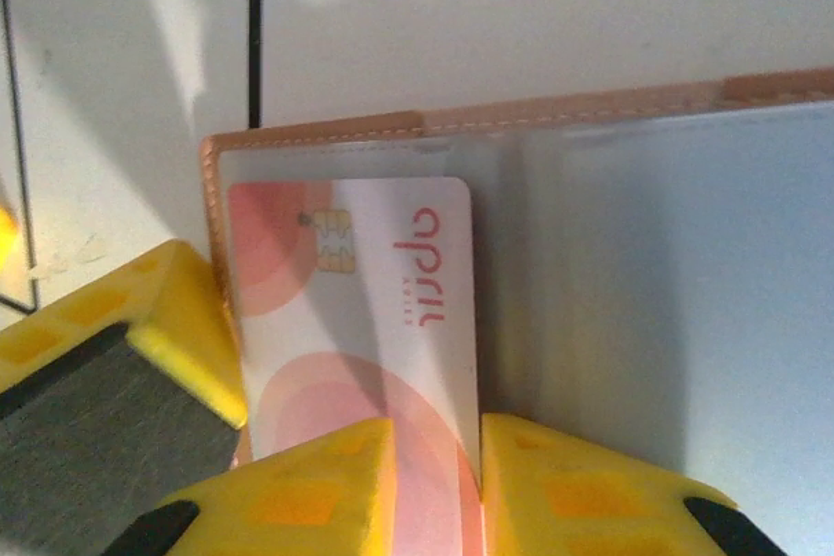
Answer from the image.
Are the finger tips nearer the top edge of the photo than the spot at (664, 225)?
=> No
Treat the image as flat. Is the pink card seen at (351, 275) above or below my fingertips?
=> Above
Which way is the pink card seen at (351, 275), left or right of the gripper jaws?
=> Left
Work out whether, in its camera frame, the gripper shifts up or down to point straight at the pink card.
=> Up
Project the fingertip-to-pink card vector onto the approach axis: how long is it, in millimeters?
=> 16 millimeters
